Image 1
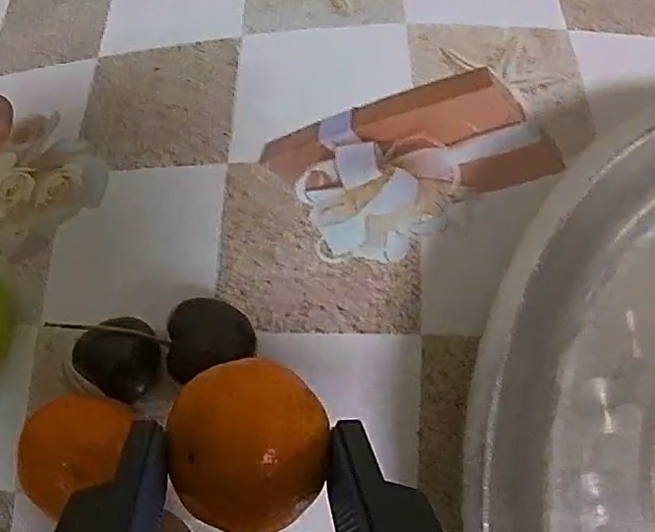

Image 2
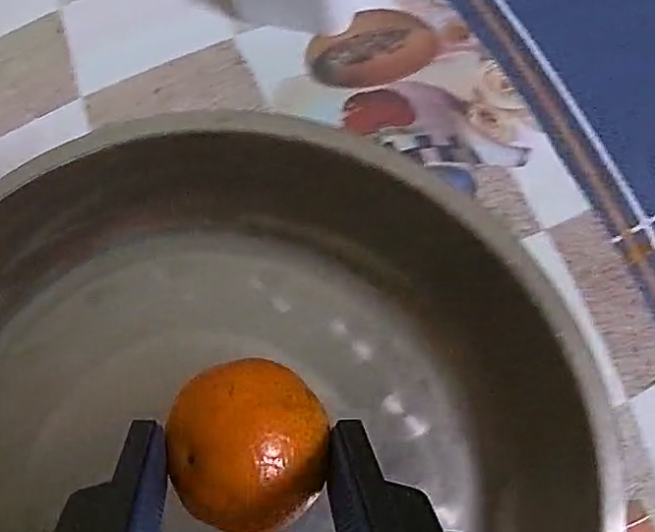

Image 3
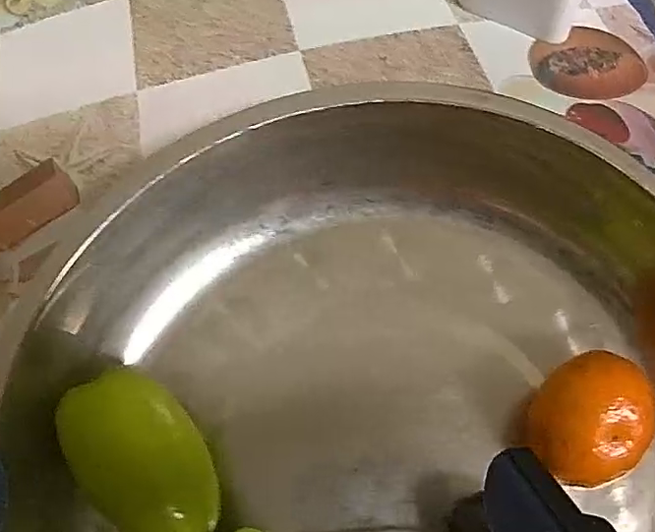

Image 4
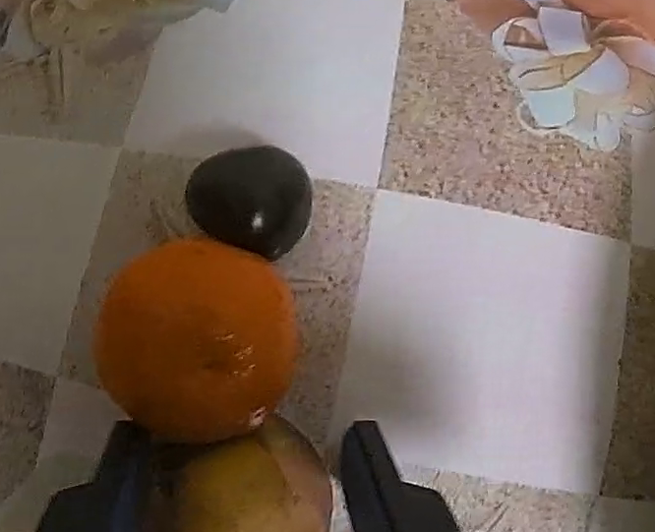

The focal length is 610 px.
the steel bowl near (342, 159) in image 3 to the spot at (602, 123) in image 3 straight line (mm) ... 104
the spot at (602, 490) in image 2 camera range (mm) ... 133
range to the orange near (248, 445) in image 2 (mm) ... 107
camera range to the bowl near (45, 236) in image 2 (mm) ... 182
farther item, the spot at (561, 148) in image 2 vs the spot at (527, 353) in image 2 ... spot at (561, 148) in image 2
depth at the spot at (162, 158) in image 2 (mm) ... 180
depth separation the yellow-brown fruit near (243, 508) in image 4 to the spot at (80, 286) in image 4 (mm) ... 34
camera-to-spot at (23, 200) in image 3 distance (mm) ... 210
